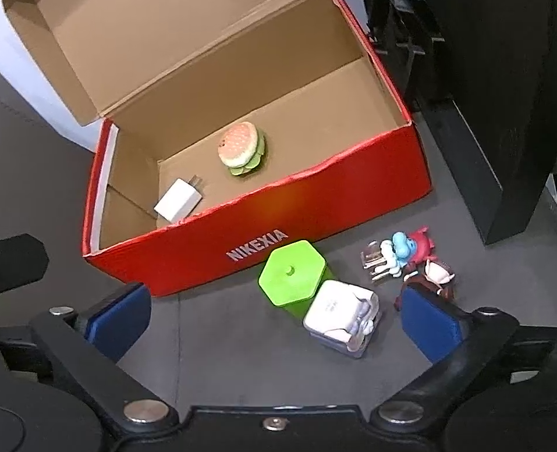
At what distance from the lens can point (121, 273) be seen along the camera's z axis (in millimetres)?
383

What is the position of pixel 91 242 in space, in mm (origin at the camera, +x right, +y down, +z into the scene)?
(-175, 18, 378)

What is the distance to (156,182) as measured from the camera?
52.3 centimetres

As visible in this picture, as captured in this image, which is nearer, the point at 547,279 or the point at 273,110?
the point at 547,279

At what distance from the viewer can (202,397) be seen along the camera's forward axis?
0.343 m

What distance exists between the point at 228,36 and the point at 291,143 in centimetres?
13.1

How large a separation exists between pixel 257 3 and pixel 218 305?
0.297 m

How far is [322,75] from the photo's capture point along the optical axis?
0.466 meters

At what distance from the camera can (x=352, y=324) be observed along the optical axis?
0.920 ft

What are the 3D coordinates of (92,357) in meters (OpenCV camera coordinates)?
(-0.034, 0.025, 0.073)

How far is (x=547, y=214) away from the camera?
28.8 centimetres

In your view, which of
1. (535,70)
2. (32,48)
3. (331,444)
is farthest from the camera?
(32,48)

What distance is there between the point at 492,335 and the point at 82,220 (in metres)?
0.442

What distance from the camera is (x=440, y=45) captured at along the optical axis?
312mm

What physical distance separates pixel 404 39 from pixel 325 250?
0.773 feet

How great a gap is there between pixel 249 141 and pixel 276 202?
0.449 feet

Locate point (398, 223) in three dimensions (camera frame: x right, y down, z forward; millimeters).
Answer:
(100, -1, 350)

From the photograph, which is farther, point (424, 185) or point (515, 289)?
point (424, 185)

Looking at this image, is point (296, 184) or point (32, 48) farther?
point (32, 48)

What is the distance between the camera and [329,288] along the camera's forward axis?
298 mm

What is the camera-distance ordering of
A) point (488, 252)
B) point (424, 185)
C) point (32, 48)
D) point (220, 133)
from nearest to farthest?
point (488, 252) → point (424, 185) → point (32, 48) → point (220, 133)

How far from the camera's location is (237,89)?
0.467 metres

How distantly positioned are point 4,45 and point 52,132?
0.160 metres
